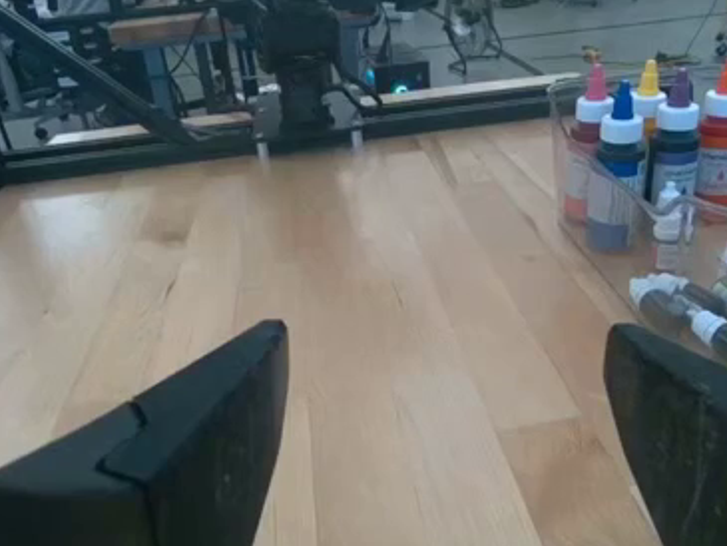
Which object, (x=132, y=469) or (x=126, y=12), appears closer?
(x=132, y=469)

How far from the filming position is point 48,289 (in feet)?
1.63

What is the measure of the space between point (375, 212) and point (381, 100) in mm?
253

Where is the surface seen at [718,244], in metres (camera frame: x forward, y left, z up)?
(0.430, -0.244, 0.020)

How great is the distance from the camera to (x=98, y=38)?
167.2 cm

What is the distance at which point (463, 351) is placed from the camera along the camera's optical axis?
380 mm

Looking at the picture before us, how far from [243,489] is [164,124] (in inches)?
27.21

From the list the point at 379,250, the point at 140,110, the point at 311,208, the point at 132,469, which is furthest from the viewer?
the point at 140,110

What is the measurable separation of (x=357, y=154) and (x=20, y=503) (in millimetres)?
665

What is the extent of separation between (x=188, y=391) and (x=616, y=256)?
43.1 centimetres

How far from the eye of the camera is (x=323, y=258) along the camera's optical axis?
0.50 metres

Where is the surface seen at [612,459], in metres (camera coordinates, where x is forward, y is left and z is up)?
(0.298, -0.116, -0.087)

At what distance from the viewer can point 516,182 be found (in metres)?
0.59

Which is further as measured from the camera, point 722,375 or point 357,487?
point 357,487

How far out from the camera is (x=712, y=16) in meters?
3.56

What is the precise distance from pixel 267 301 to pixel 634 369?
1.217 feet

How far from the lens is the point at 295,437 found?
0.33 metres

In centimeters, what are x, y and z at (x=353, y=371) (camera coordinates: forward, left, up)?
(37.6, 0.5, -5.7)

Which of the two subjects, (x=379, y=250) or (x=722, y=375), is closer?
(x=722, y=375)

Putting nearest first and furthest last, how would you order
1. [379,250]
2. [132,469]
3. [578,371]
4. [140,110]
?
[132,469] → [578,371] → [379,250] → [140,110]

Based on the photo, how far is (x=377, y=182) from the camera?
61.8 centimetres

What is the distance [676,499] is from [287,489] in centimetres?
24.3

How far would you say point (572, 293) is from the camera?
1.377 feet
